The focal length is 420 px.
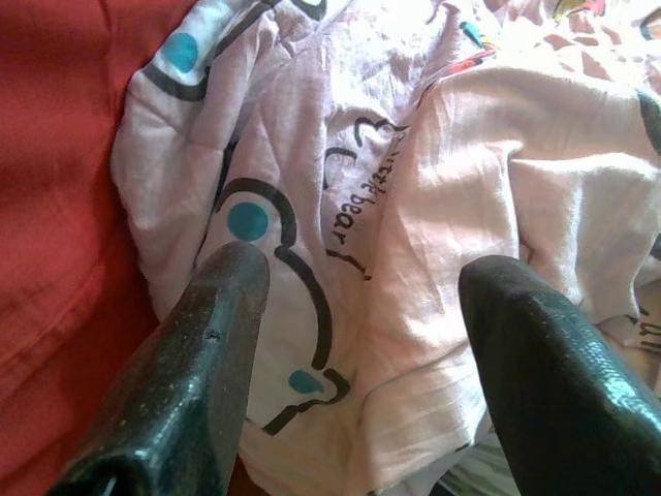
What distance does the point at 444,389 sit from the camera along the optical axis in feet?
0.637

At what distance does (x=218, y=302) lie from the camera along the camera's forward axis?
0.230ft

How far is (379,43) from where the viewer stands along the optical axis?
0.311 meters

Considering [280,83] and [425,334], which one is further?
[280,83]

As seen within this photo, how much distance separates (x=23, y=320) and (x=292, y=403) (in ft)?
0.611

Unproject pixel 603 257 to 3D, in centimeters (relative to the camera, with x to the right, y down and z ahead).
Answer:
(15.7, 0.7, 23.5)

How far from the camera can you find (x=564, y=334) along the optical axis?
64 mm

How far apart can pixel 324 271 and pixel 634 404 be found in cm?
22.9

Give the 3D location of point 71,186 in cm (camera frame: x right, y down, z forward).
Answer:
(-14.6, -3.4, 23.4)

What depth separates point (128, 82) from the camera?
24.8 cm

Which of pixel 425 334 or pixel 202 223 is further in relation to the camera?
pixel 202 223

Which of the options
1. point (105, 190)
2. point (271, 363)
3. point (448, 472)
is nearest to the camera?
point (105, 190)

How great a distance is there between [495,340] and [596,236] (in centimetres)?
18.8

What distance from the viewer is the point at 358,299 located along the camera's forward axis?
0.284 meters

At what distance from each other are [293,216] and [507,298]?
207mm

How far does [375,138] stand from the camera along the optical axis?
30.7 cm

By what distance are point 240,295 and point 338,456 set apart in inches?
11.63

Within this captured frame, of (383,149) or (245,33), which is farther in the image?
(383,149)

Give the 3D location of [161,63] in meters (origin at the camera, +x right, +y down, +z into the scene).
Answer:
(-0.105, -0.114, 0.257)

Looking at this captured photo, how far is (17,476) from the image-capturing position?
28.2 centimetres

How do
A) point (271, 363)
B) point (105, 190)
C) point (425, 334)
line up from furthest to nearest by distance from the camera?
point (271, 363)
point (105, 190)
point (425, 334)

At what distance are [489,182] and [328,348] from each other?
153 mm

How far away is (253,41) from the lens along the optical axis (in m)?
0.271
